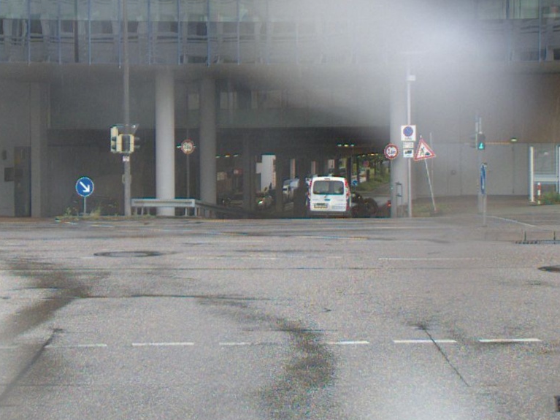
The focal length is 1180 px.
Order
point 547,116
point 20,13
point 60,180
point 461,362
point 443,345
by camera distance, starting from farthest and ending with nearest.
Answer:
point 60,180, point 547,116, point 20,13, point 443,345, point 461,362

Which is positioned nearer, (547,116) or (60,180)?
(547,116)

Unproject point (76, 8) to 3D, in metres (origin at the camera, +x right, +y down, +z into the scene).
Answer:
(-7.95, -7.50, 45.35)

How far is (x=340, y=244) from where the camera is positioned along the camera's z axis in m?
21.5

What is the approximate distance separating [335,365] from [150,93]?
167 feet

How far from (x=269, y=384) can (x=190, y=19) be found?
131 feet

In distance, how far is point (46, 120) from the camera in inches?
2334

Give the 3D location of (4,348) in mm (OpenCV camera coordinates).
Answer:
(-2178, 1049, 9242)

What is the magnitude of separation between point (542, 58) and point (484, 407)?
4241 cm

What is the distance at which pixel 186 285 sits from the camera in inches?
559

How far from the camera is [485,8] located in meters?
48.2

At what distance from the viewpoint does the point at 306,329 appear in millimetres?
10188

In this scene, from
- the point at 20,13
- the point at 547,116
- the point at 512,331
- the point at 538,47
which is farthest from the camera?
the point at 547,116

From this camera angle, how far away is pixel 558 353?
9.25m

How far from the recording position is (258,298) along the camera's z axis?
41.7 feet

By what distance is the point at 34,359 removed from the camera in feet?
28.4

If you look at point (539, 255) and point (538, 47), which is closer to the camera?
point (539, 255)

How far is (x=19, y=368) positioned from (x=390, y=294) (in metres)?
5.71

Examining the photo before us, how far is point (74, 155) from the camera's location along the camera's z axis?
65315 millimetres

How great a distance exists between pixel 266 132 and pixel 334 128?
12.9ft

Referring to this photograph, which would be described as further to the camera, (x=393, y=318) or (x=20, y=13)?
(x=20, y=13)

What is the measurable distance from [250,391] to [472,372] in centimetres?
177

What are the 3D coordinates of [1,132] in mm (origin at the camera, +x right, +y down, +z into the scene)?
(-13204, -3477, 54996)
